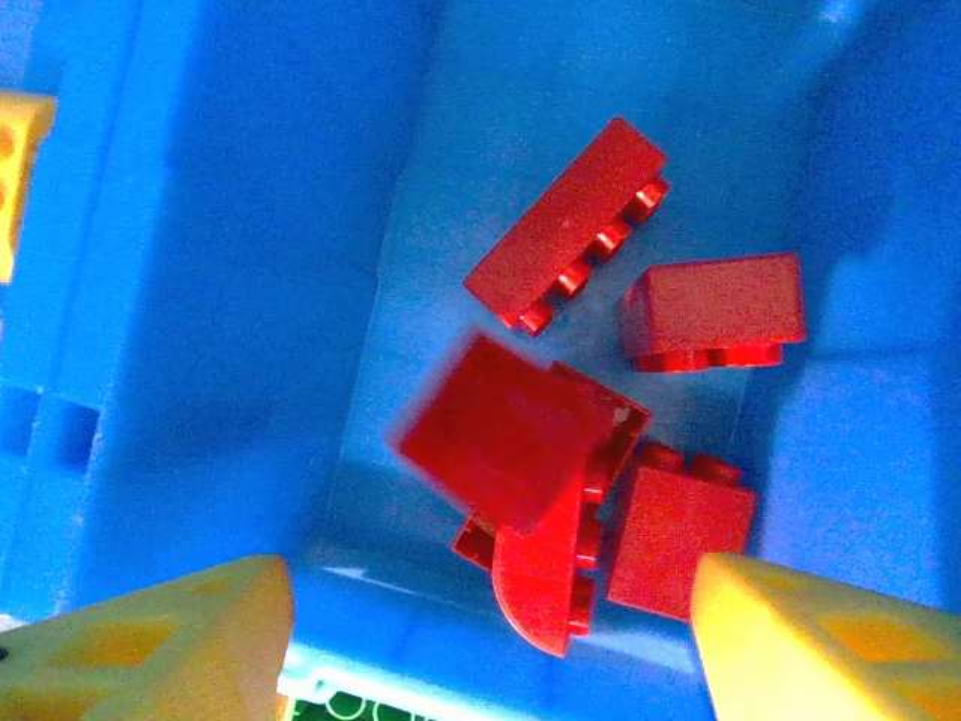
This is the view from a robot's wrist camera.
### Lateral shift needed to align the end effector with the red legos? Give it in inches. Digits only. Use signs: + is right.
1.9

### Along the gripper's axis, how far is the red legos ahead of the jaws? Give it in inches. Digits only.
2.0

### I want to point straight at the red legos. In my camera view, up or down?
up

